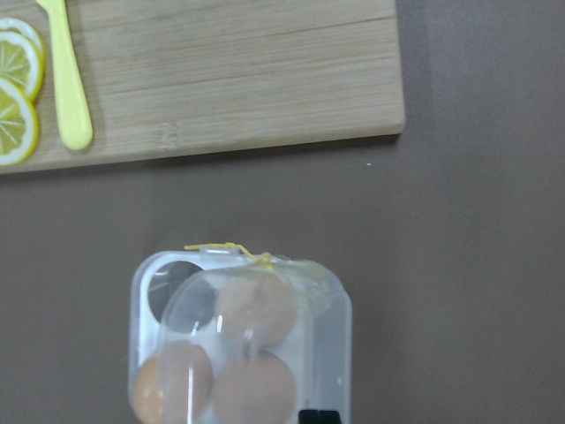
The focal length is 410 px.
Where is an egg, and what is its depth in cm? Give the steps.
Pixel: (256, 386)
Endpoints: (214, 387), (295, 387)
Apparent span = 295 - 214 = 81 px
True span ≈ 4.1 cm
Distance = focal length * true span / apparent span = 410 * 4.1 / 81 = 20.8 cm
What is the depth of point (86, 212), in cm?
28.5
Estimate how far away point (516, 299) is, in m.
0.233
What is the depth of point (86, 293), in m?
0.283
